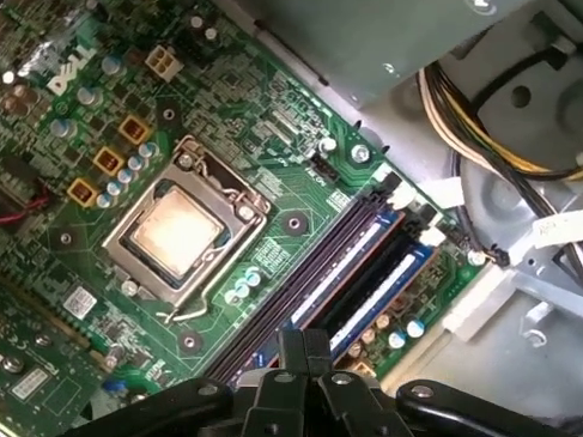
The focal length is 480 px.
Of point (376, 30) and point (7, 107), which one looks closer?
point (376, 30)

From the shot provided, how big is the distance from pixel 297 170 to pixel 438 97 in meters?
0.07

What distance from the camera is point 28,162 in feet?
0.69

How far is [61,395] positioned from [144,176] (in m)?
0.10

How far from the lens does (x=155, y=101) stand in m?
0.21

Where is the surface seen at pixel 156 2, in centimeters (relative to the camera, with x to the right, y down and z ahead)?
(-6.0, -9.5, 20.5)

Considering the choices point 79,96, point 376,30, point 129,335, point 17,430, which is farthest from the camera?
point 129,335

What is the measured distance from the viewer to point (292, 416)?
0.10 meters

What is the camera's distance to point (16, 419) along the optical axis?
0.505 ft

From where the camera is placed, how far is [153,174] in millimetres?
210

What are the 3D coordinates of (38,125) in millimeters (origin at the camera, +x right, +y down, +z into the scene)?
(-115, -42, 208)

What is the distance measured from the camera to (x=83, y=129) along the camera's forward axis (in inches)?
8.22

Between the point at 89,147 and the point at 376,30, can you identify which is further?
the point at 89,147

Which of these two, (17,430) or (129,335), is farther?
(129,335)

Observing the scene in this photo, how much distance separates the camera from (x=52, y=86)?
0.678 ft

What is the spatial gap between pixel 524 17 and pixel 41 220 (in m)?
0.24

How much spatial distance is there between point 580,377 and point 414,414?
19.1 centimetres

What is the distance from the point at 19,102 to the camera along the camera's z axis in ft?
0.67

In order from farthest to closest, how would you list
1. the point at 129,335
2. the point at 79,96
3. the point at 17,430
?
1. the point at 129,335
2. the point at 79,96
3. the point at 17,430

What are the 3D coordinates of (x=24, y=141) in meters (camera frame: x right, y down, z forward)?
(-0.122, -0.035, 0.208)

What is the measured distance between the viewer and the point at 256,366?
0.681 ft

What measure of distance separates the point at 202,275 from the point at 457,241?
0.387 feet

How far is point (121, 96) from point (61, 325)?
10.9 centimetres
